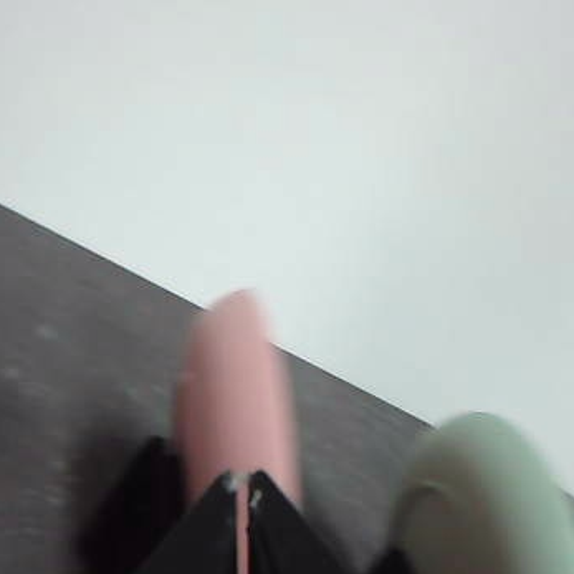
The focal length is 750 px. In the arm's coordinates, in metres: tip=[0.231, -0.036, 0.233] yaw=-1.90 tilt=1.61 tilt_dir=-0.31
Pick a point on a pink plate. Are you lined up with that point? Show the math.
Pink plate: at (234, 374)
Spot straight below the gripper: below the image
Error right in the image ≈ 0.020 m
Error up in the image ≈ 0.163 m
Image right, in the arm's axes = (cos(yaw), sin(yaw)) = (cos(-1.90), sin(-1.90)) = (-0.323, -0.946)
Image up, in the arm's axes = (-sin(yaw), cos(yaw)) = (0.946, -0.323)
Move = error right × image right + error up × image up = 0.020 × (-0.323, -0.946) + 0.163 × (0.946, -0.323) = (0.148, -0.072) m
Goal = tip + move = (0.231, -0.036) + (0.148, -0.072) = (0.379, -0.108) m
Distance to move = √(0.148² + (-0.072)²) = 0.165 m
Lined up (within 0.02 m)? 0.165 ≥ 0.02, so no
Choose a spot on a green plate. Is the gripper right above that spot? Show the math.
Green plate: at (503, 554)
Spot straight below the gripper: below the image
Error right in the image ≈ 0.173 m
Error up in the image ≈ 0.181 m
Image right, in the arm's axes = (cos(yaw), sin(yaw)) = (cos(-1.90), sin(-1.90)) = (-0.323, -0.946)
Image up, in the arm's axes = (-sin(yaw), cos(yaw)) = (0.946, -0.323)
Move = error right × image right + error up × image up = 0.173 × (-0.323, -0.946) + 0.181 × (0.946, -0.323) = (0.115, -0.222) m
Goal = tip + move = (0.231, -0.036) + (0.115, -0.222) = (0.346, -0.258) m
Distance to move = √(0.115² + (-0.222)²) = 0.250 m
Lined up (within 0.02 m)? 0.250 ≥ 0.02, so no
